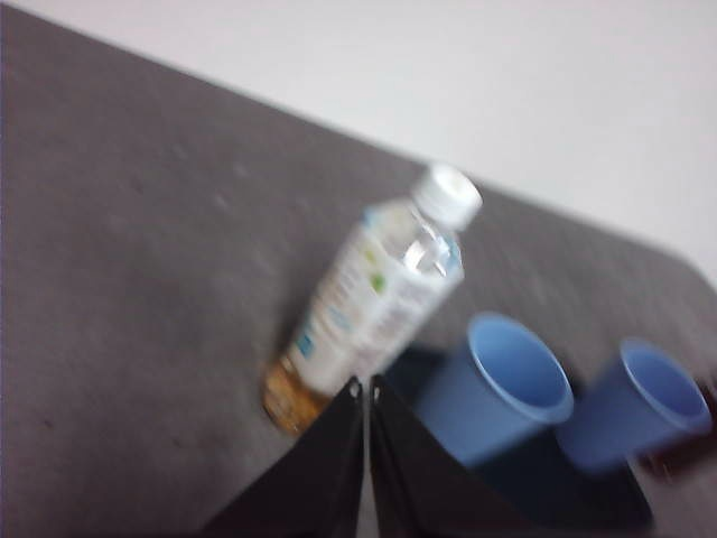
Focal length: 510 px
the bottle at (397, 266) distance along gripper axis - 15 centimetres
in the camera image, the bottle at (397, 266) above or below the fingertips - Above
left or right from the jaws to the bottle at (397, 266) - Right
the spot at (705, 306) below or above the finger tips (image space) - Above
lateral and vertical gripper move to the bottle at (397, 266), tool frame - Right: 2 centimetres, down: 2 centimetres
